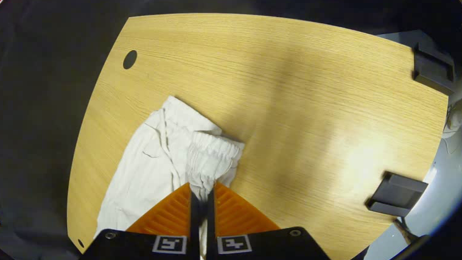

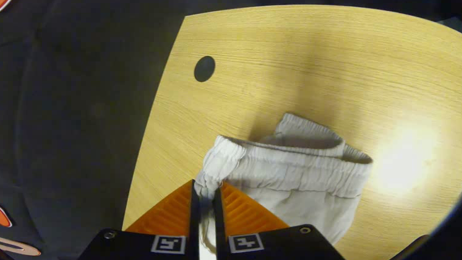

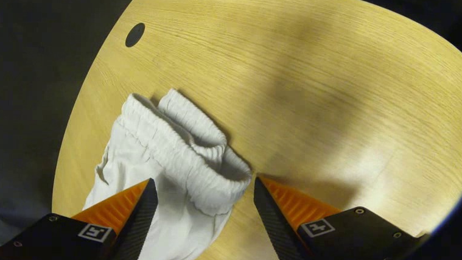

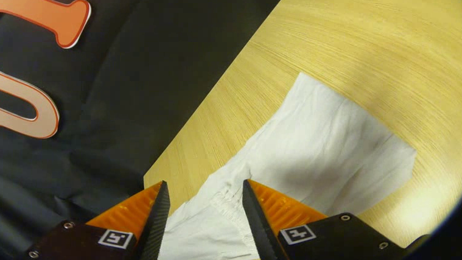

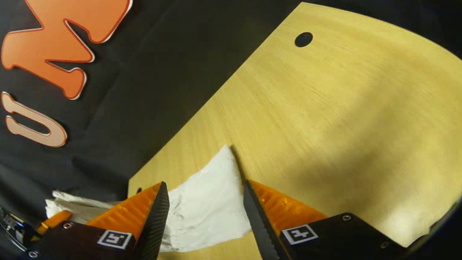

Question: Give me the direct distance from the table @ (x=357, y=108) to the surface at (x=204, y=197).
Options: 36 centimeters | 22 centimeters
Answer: 36 centimeters

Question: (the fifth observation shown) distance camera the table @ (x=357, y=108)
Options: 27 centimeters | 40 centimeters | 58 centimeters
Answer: 27 centimeters

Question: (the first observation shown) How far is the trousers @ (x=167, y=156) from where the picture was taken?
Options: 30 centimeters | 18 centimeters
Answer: 30 centimeters

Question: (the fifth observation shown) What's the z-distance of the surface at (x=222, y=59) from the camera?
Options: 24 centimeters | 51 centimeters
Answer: 51 centimeters

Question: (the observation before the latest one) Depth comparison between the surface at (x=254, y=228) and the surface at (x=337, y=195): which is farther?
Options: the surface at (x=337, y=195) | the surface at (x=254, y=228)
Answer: the surface at (x=337, y=195)

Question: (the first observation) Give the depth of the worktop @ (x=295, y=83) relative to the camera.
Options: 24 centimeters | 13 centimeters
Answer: 24 centimeters

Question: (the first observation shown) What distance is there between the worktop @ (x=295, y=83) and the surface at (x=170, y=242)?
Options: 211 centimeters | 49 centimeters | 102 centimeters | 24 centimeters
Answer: 24 centimeters

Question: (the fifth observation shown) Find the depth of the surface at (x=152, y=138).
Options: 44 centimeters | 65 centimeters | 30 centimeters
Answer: 65 centimeters

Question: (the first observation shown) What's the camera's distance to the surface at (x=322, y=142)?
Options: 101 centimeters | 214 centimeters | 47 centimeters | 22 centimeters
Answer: 22 centimeters

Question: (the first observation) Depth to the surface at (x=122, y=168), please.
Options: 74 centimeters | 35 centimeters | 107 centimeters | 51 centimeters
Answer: 35 centimeters

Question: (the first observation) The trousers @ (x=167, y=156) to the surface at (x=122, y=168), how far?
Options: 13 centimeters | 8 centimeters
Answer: 13 centimeters

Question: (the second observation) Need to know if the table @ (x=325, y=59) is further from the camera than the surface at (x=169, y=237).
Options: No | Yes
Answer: Yes

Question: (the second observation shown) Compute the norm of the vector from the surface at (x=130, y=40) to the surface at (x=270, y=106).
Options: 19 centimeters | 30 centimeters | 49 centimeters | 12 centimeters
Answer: 30 centimeters

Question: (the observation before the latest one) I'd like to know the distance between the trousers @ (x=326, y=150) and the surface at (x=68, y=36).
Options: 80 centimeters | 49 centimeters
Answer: 49 centimeters

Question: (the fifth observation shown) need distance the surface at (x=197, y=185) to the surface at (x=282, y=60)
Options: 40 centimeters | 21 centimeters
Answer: 40 centimeters

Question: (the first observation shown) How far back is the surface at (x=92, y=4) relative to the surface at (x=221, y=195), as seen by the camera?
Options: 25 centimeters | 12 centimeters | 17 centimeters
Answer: 17 centimeters

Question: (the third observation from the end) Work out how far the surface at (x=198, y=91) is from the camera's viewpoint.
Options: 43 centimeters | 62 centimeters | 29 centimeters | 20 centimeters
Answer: 20 centimeters

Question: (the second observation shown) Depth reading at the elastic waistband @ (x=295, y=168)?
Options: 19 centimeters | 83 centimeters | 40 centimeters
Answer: 19 centimeters

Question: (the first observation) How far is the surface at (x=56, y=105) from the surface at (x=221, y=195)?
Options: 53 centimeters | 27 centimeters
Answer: 53 centimeters

